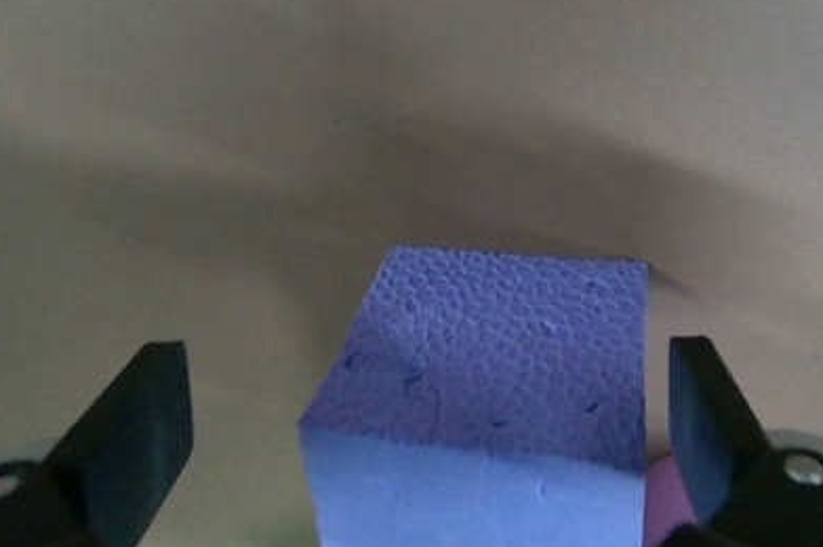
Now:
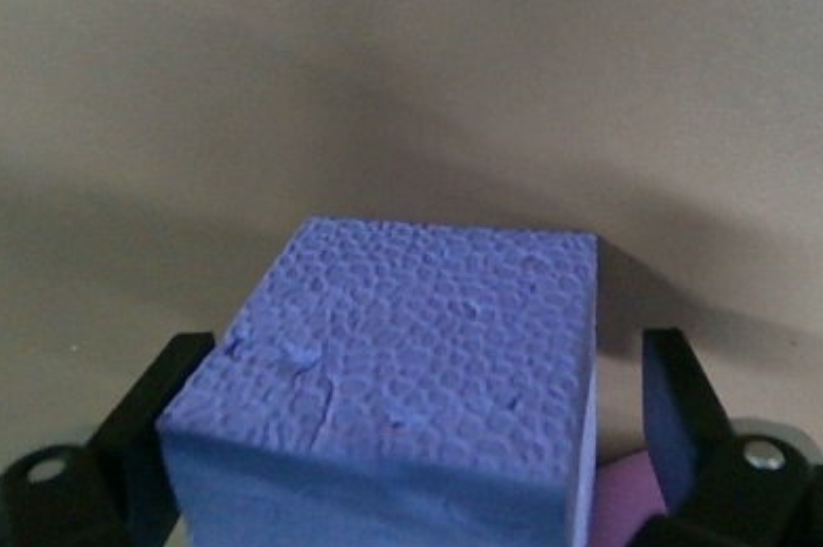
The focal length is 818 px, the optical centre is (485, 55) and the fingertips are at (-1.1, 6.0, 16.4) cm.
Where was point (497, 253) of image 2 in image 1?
[563, 279]
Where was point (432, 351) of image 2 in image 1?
[519, 364]
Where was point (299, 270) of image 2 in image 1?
[393, 293]
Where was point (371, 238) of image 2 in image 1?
[451, 266]
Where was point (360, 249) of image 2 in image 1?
[444, 275]
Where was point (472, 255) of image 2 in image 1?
[541, 281]
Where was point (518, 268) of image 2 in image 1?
[583, 292]
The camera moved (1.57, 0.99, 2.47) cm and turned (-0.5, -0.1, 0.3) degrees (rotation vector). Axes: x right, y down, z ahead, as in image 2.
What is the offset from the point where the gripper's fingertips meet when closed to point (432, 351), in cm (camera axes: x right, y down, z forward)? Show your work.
In image 1: (519, 364)
Lens distortion: small
Without the rotation = (519, 364) rotated by (0.5, 0.1, -0.3) degrees = (522, 356)
Parallax in x = 522 - 432 = 90 px
Pixels from centre = 522 - 485 = 37 px
Depth = (focal length * move right - pixels from centre * move ahead) / parallax = (818 * 1.57 - 37 * 2.47) / 90 = (1284.26 - 91.39) / 90 = 1192.87 / 90 = 13.3 cm
Right of the camera = (x - centre x) * depth / focal length = (432 - 485) * 13.3 / 818 = -0.9 cm
Down from the camera = (y - centre y) * depth / focal length = (351 - 55) * 13.3 / 818 = 4.8 cm
From the fingertips = (right, down, depth) - fingertips = (-0.9, 4.8, 13.3) - (-1.1, 6.0, 16.4) = (0.2, -1.2, -3.1) cm
Between the fingers? maybe
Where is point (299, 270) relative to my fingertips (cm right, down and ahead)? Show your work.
In image 1: (393, 293)
Lens distortion: small
Without the rotation = (393, 293) rotated by (0.5, 0.1, -0.3) degrees = (396, 286)
Parallax in x = 396 - 299 = 97 px
Pixels from centre = 396 - 485 = -89 px
Depth = (focal length * move right - pixels from centre * move ahead) / parallax = (818 * 1.57 - (-89) * 2.47) / 97 = (1284.26 - (-219.83)) / 97 = 1504.09 / 97 = 15.5 cm
Right of the camera = (x - centre x) * depth / focal length = (299 - 485) * 15.5 / 818 = -3.5 cm
Down from the camera = (y - centre y) * depth / focal length = (270 - 55) * 15.5 / 818 = 4.1 cm
From the fingertips = (right, down, depth) - fingertips = (-3.5, 4.1, 15.5) - (-1.1, 6.0, 16.4) = (-2.4, -1.9, -0.9) cm
Between the fingers? no
